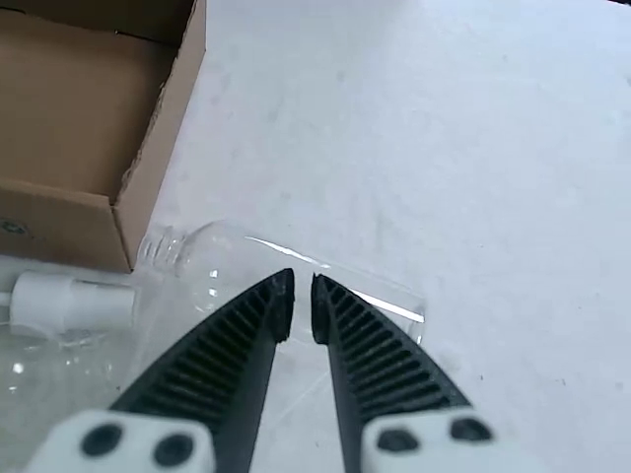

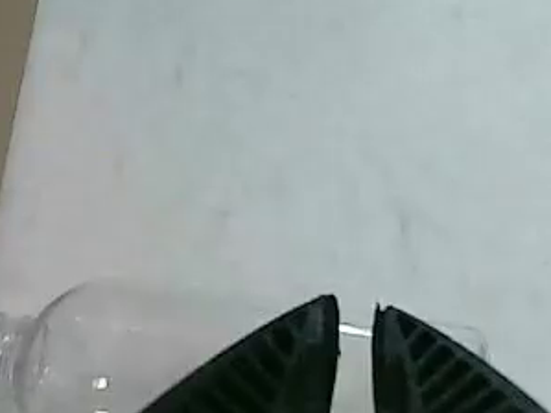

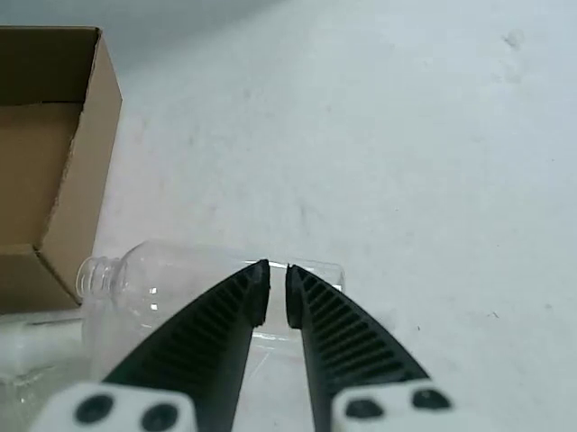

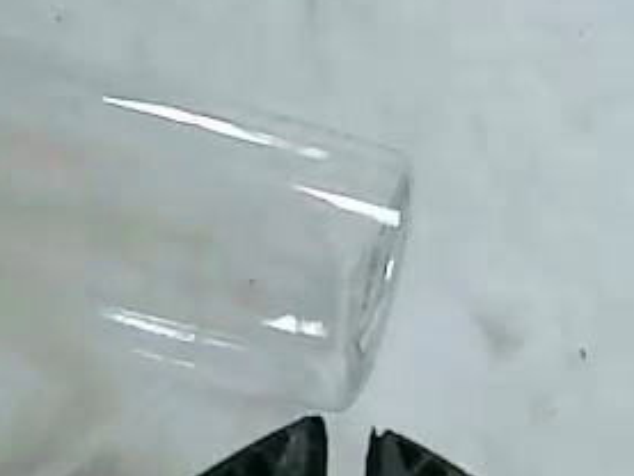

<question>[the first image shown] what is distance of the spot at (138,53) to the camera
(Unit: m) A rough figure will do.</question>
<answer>0.26 m.</answer>
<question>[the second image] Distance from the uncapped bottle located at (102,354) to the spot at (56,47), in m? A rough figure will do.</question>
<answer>0.13 m.</answer>
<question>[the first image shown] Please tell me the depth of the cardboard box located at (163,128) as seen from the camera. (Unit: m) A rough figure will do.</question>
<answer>0.19 m.</answer>
